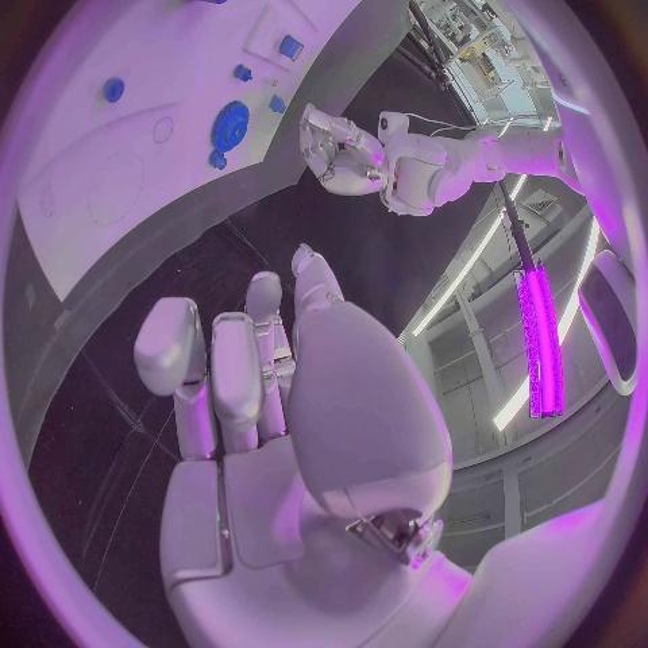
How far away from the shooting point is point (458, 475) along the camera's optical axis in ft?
3.993

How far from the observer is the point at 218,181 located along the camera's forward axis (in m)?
0.255

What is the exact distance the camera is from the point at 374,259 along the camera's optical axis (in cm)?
119.0

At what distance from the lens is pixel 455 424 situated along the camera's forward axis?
2141 mm

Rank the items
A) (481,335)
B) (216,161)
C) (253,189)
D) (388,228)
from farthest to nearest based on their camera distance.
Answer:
(481,335) → (388,228) → (253,189) → (216,161)

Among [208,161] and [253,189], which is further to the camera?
[253,189]

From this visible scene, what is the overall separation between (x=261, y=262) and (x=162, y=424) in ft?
2.794

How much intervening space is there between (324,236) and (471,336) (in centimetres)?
233.9

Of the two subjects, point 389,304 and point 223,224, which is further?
point 389,304

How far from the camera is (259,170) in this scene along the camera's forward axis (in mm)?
360

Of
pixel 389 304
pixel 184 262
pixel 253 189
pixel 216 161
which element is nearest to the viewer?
pixel 216 161

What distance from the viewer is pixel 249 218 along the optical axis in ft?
3.242

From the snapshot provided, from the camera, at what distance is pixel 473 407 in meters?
2.021

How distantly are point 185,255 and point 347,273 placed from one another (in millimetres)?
985

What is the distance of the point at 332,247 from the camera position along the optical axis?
3.747 feet

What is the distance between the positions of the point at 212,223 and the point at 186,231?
0.082m

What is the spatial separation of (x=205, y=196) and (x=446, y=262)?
151.7 centimetres

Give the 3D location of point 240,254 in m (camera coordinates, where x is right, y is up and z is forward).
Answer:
(-0.428, 0.312, 0.946)

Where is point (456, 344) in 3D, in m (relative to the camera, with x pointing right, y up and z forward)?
(2.292, -0.278, 2.482)

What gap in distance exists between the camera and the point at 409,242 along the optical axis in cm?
112.2

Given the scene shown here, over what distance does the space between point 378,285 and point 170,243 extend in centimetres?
127.3

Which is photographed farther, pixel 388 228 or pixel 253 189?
pixel 388 228

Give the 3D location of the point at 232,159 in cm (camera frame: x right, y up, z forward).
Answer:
(-14.0, 21.8, 23.8)
